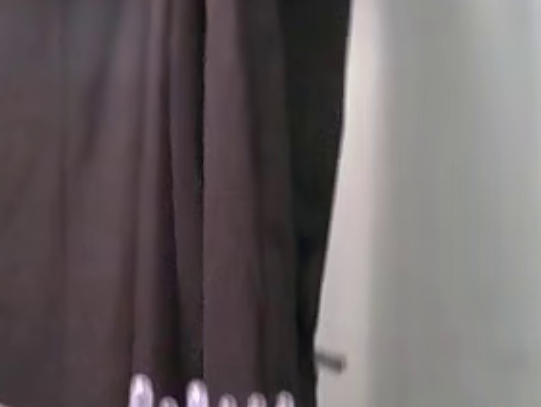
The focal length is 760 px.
| depth at point x=323, y=179 | 122.2 centimeters |
| lens-to-point x=499, y=23 distance | 102.3 centimeters |
| which farther point x=70, y=317 vs point x=499, y=359 | point x=70, y=317 |
| point x=198, y=298 distance from lens | 100.5 centimeters |
| point x=110, y=139 z distance from camera | 118.2 centimeters |
| depth to point x=75, y=277 | 117.8 centimeters |
